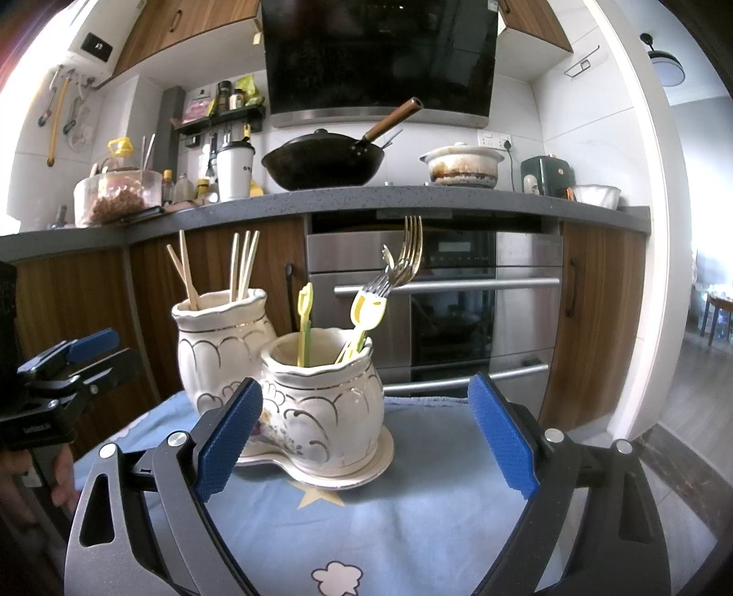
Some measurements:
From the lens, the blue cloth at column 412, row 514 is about 16.3 cm away.
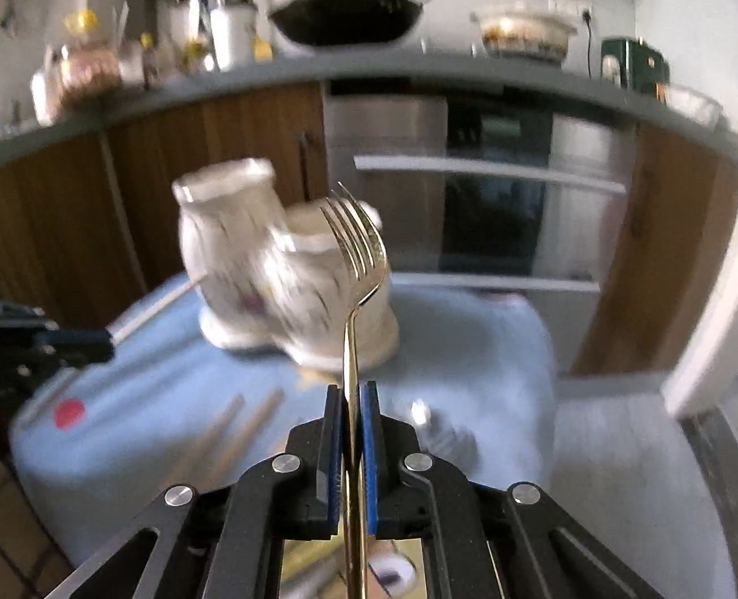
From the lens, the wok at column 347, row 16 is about 54.2 cm away.
